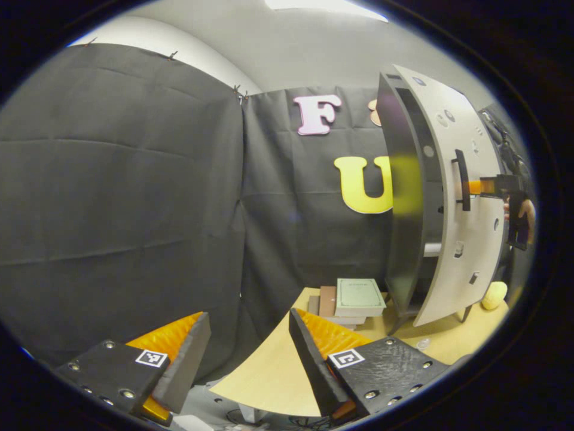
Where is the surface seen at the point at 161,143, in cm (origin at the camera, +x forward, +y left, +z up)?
(63.3, 52.4, 36.2)

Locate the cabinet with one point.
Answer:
(399,197)

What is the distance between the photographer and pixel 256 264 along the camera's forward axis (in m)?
1.039

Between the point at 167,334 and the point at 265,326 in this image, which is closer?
the point at 167,334

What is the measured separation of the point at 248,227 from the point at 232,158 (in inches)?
18.32

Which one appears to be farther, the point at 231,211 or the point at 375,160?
the point at 231,211

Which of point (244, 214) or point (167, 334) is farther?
point (244, 214)

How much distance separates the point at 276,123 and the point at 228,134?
0.300 m

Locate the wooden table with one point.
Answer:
[268,371]

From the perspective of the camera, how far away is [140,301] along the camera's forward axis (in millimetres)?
524

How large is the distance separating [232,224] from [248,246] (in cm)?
17.3

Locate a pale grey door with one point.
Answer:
[472, 239]

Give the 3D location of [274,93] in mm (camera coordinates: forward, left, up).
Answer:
(1026, 37, 929)

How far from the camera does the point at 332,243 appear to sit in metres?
0.933

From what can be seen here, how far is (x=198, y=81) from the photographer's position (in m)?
0.753

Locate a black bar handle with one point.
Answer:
(463,179)

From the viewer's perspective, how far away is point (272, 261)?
1034 millimetres

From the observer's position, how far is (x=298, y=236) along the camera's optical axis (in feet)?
3.262

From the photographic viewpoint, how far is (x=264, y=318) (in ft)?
3.579

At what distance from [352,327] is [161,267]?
2.596 ft

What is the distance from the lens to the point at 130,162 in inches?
20.46
